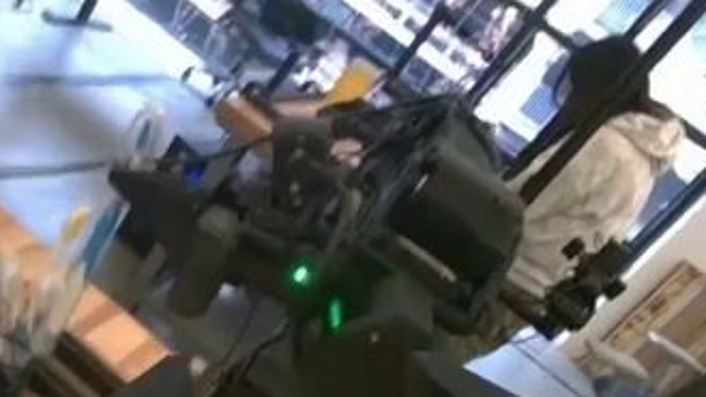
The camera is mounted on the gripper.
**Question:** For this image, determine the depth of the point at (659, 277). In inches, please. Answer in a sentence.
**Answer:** From where the picture was taken, the point at (659, 277) is about 173.4 in away.

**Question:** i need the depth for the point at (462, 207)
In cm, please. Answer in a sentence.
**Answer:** The camera is separated from the point at (462, 207) by 39.5 cm.

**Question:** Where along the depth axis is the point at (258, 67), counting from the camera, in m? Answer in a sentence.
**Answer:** From where the picture was taken, the point at (258, 67) is about 4.632 m away.

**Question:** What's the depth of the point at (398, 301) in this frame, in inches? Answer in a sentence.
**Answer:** In this image, the depth of the point at (398, 301) is roughly 14.1 in.

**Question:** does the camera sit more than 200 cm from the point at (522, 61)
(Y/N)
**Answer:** Y

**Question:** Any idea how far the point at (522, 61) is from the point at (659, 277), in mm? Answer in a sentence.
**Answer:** The actual distance between the point at (522, 61) and the point at (659, 277) is close to 1520 mm.

